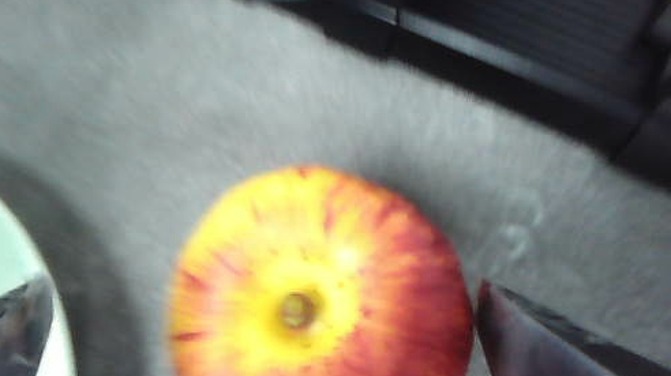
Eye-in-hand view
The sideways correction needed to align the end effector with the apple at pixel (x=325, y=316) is 1.2 cm to the right.
